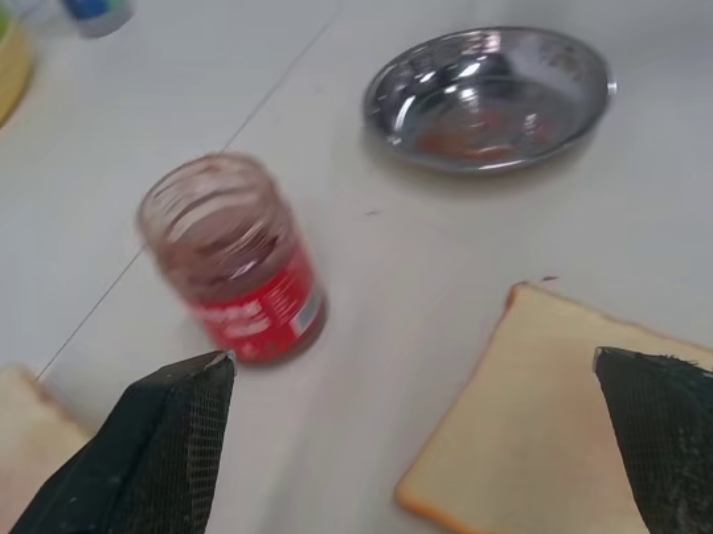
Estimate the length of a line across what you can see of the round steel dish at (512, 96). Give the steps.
Real size ≈ 13.9 cm
Edge pixels: (364, 110), (613, 88)
Size in the image = √((613 - 364)² + (110 - 88)²) = 250 px
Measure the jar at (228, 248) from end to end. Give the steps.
Real size ≈ 8.8 cm
Edge pixels: (186, 164), (283, 358)
Size in the image = √((283 - 186)² + (358 - 164)²) = 217 px
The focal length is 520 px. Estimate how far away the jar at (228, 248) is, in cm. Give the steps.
Distance from the camera = focal length × real size / size in the image = 520 × 8.8 / 217 = 21.1 cm
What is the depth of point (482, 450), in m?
0.19
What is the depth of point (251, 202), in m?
0.19
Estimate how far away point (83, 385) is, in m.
0.26
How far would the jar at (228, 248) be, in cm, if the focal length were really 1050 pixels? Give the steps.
Distance from the camera = focal length × real size / size in the image = 1050 × 8.8 / 217 = 42.6 cm
